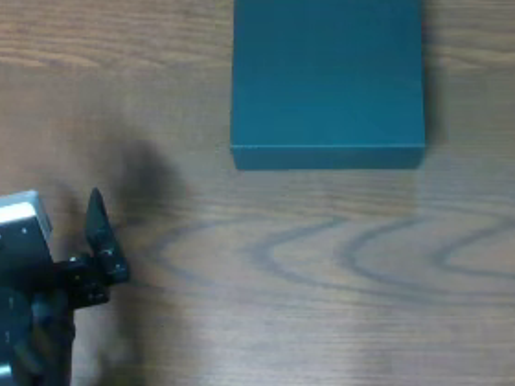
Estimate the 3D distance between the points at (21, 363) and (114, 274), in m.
0.17
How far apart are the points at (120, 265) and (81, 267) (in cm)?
4.8
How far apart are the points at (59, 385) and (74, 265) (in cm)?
9.6
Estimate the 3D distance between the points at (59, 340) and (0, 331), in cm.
9.1
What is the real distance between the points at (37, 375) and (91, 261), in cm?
11.4
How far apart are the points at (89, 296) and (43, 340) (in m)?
0.12
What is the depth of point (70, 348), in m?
0.68
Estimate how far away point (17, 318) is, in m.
0.59
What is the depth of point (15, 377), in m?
0.57
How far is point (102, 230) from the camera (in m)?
0.71
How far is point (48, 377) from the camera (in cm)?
63.9
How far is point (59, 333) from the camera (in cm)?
67.0
